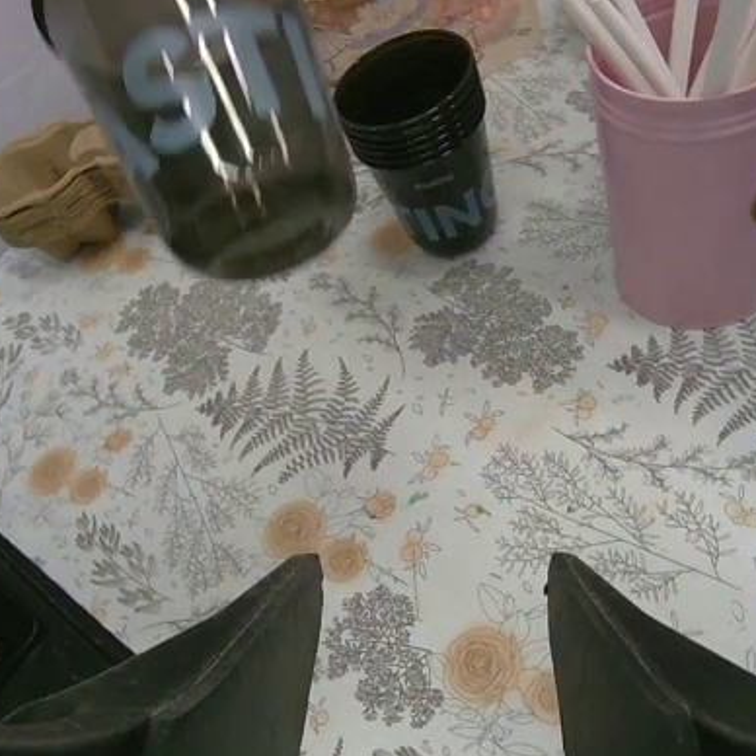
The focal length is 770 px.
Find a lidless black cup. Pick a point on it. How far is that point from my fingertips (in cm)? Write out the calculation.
Where the fingertips would meet: at (432, 572), depth ≈ 14.9 cm
Lidless black cup: at (414, 129), depth ≈ 43.3 cm
Forward = object depth − fingertip depth = 43.3 − 14.9 = 28.4 cm
Right of the fingertips ≈ -1.3 cm
Down from the fingertips ≈ -21.5 cm
Distance = √(forward² + right² + down²) = √(28.4² + (-1.3)² + (-21.5)²) = 35.6 cm
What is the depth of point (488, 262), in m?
0.529
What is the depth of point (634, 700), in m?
0.085
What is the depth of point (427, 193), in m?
0.478
